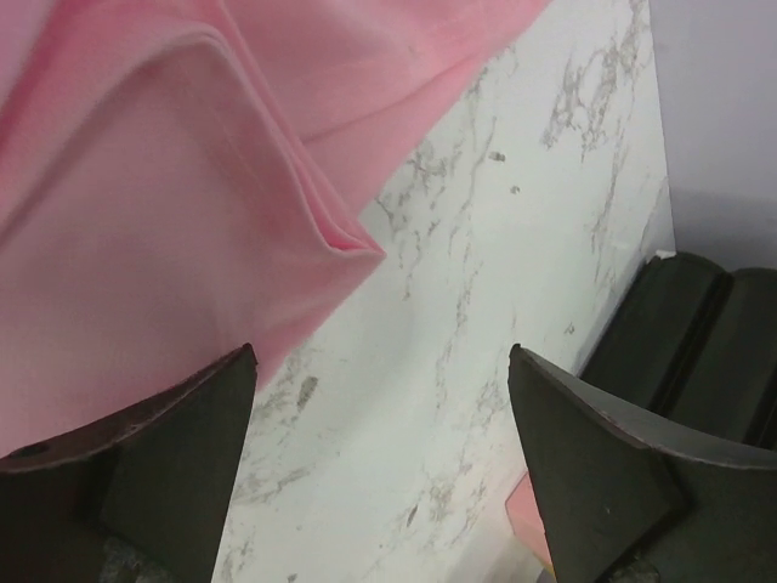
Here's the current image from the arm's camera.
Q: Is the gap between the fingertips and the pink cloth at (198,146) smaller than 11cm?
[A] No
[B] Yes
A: B
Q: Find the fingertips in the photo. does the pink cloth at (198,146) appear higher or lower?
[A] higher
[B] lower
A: A
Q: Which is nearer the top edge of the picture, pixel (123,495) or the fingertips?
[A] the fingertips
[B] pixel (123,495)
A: A
